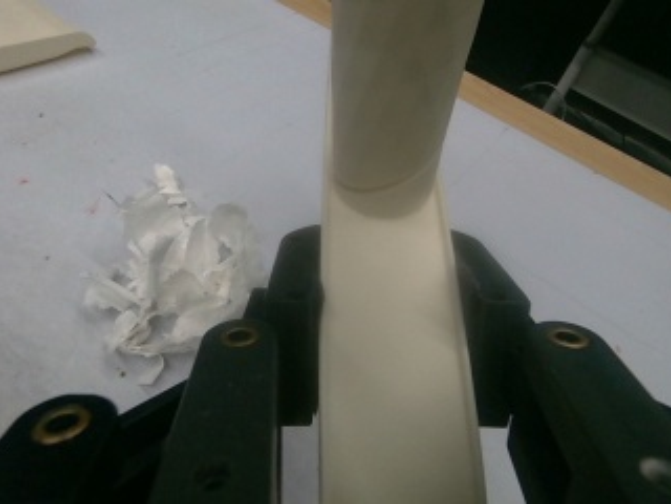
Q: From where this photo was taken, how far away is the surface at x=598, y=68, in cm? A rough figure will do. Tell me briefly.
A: The camera is separated from the surface at x=598, y=68 by 143 centimeters.
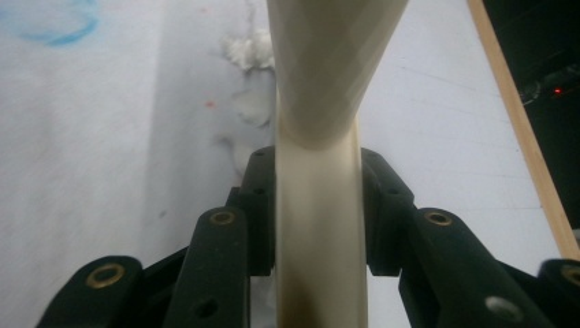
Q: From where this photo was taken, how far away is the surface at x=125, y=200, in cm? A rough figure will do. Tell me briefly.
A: The camera is separated from the surface at x=125, y=200 by 12 centimeters.
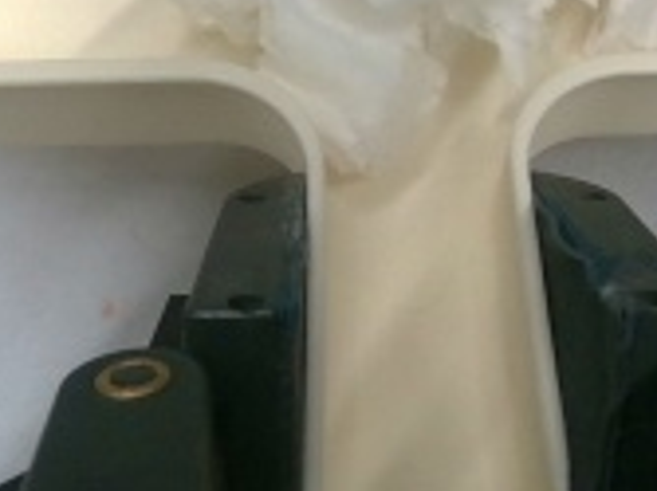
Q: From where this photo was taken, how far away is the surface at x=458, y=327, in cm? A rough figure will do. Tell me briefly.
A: The camera is separated from the surface at x=458, y=327 by 9 centimeters.
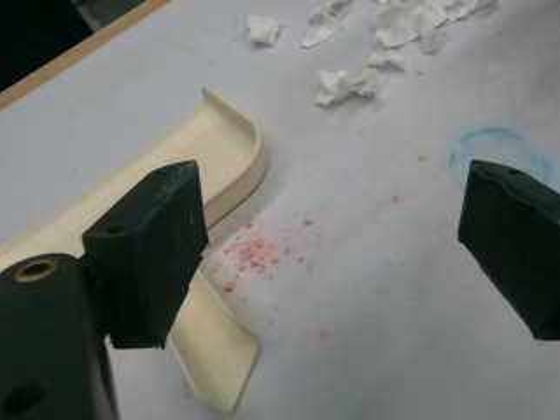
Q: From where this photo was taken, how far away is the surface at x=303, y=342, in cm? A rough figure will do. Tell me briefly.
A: The camera is separated from the surface at x=303, y=342 by 16 centimeters.
